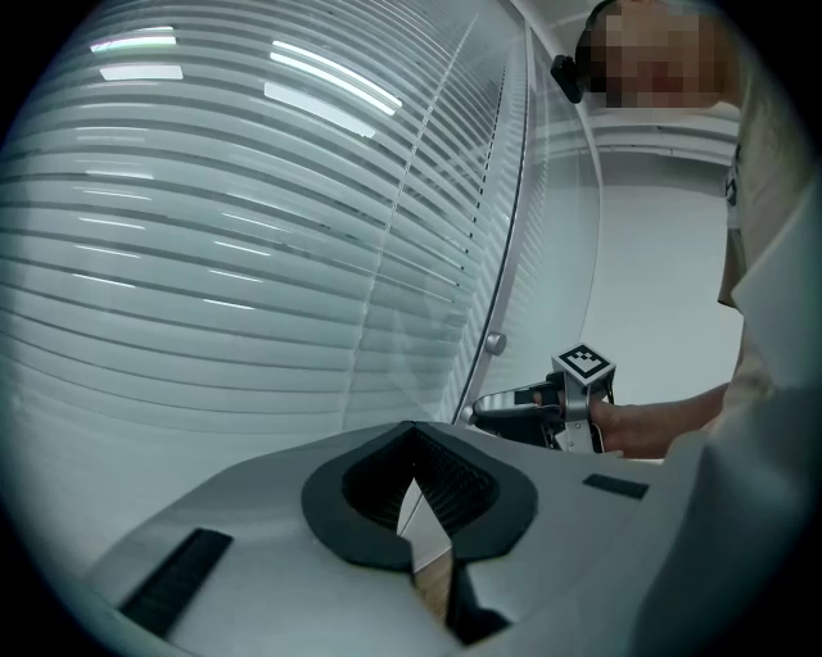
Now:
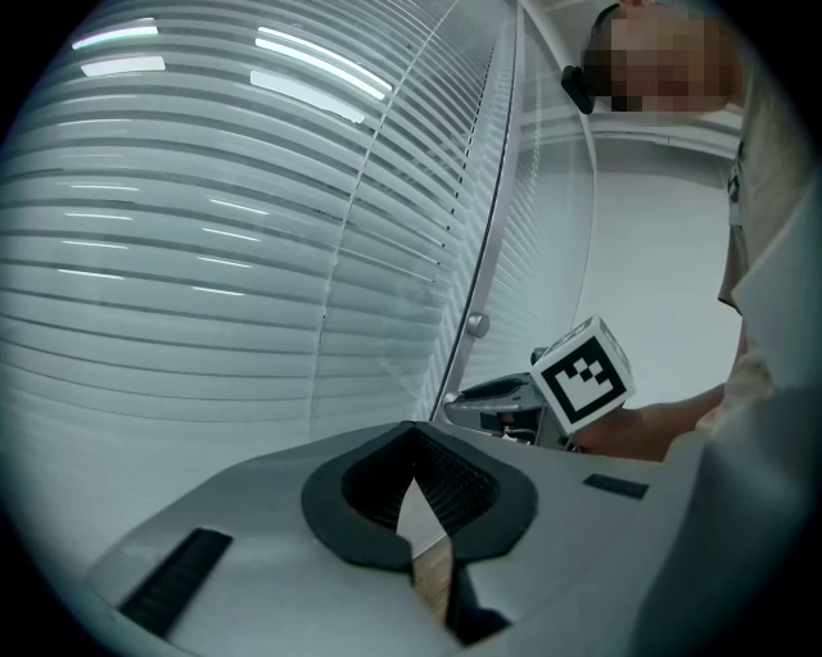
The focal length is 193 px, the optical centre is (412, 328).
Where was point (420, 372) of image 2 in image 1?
[439, 388]
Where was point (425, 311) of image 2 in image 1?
[444, 329]
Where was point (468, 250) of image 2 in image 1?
[486, 272]
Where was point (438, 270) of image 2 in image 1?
[457, 290]
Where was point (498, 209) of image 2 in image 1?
[515, 233]
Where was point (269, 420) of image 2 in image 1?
[290, 432]
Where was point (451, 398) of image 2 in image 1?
[469, 411]
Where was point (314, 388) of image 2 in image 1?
[337, 401]
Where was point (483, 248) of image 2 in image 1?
[501, 270]
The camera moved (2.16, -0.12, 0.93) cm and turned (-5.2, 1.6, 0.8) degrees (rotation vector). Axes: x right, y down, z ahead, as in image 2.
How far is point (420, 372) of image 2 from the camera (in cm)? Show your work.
Same point in image 1: (439, 388)
Lens distortion: small
Without the rotation = (439, 388) rotated by (5.2, -1.6, -0.8) degrees = (434, 369)
Parallax in x = 434 - 420 = 14 px
Pixels from centre = 434 - 412 = 22 px
Depth = (focal length * move right - pixels from centre * move ahead) / parallax = (193 * 2.16 - 22 * 0.93) / 14 = (416.88 - 20.46) / 14 = 396.42 / 14 = 28.3 cm
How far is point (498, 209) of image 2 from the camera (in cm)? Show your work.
Same point in image 1: (515, 233)
Lens distortion: too large to triangulate
Depth: about 24.5 cm
